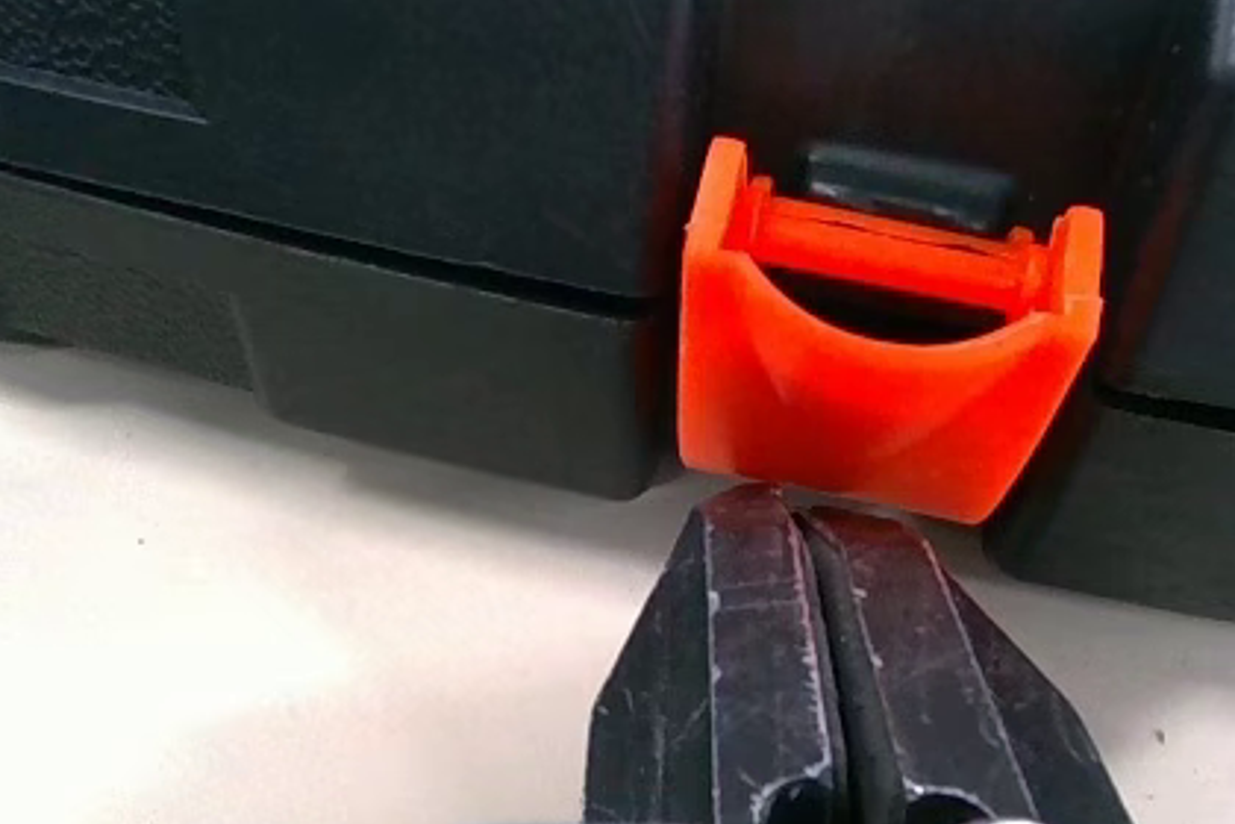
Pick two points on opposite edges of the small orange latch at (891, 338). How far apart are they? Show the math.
True span ≈ 2.8 cm
Edge pixels: (683, 298), (1073, 374)
Apparent span = √((1073 − 683)² + (374 − 298)²) = 397 px
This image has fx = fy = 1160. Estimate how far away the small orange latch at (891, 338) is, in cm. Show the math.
Depth = focal length × true span / apparent span = 1160 × 2.8 / 397 = 8.2 cm
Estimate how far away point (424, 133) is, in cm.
8.8
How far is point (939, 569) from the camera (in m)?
0.085
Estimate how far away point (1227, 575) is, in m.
0.104
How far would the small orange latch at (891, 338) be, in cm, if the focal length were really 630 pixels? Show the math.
Depth = focal length × true span / apparent span = 630 × 2.8 / 397 = 4.4 cm
